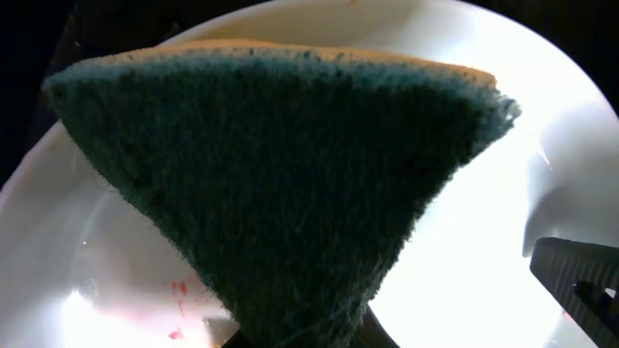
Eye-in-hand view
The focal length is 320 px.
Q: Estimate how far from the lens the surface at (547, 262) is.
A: 10.2 cm
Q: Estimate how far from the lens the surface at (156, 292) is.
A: 10.5 cm
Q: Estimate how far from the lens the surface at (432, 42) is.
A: 8.6 cm
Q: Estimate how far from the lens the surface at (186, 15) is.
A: 8.5 cm
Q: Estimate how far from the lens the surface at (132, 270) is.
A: 10.2 cm
